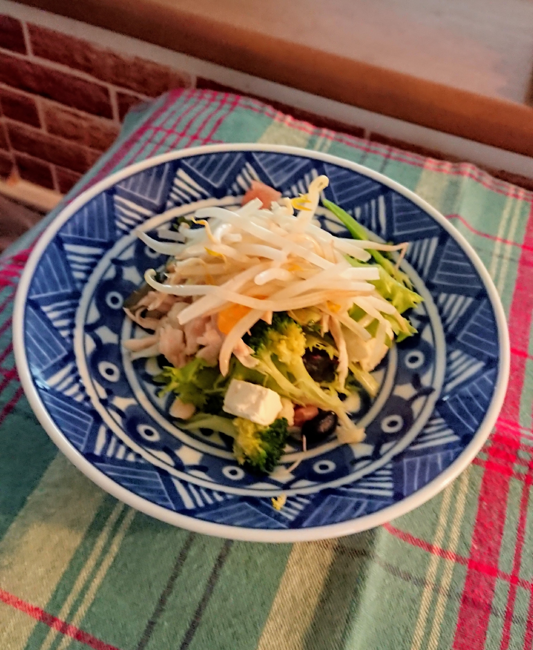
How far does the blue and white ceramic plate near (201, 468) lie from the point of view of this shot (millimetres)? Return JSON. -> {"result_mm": 328}
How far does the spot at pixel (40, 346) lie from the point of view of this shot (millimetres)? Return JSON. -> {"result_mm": 337}
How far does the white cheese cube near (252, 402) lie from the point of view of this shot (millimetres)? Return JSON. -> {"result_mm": 331}
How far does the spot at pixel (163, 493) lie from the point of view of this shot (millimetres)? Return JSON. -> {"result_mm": 307}
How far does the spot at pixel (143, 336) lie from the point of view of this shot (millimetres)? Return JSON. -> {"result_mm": 376}
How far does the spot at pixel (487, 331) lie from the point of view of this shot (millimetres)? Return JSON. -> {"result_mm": 356}
